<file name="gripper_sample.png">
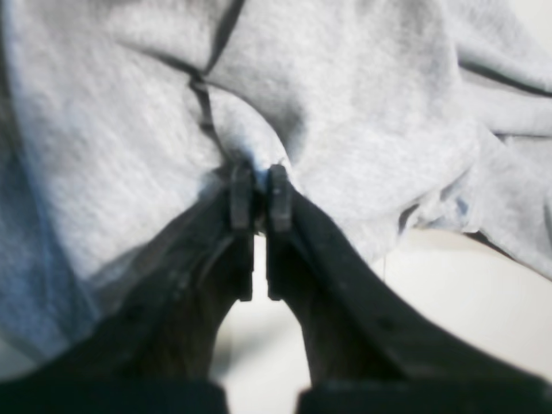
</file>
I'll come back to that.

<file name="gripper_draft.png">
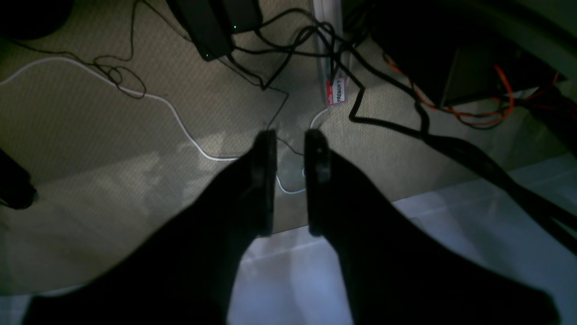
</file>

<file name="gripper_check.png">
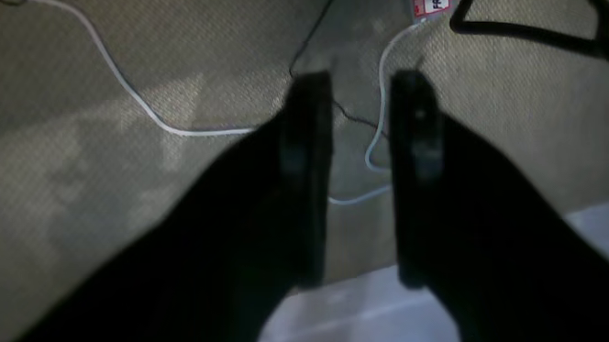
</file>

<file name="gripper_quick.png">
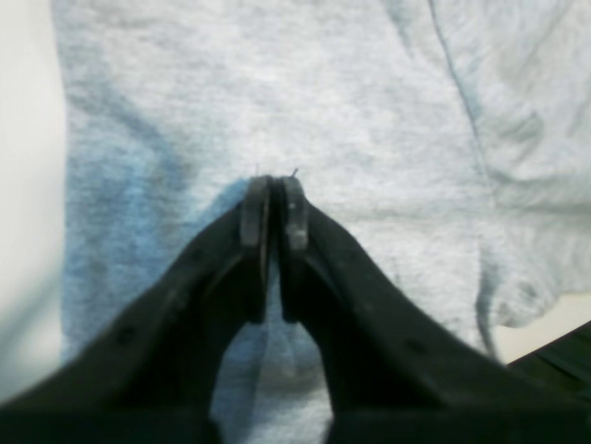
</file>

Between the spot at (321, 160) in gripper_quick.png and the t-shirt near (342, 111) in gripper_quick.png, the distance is 20 millimetres.
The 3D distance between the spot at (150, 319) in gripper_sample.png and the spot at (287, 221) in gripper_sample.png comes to 42 millimetres.
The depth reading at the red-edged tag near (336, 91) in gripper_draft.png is 480 millimetres.
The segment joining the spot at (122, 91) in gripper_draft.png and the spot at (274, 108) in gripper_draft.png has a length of 266 millimetres.
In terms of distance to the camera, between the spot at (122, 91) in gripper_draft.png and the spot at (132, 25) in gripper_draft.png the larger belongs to the spot at (122, 91) in gripper_draft.png.
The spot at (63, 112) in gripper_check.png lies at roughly 523 millimetres from the camera.
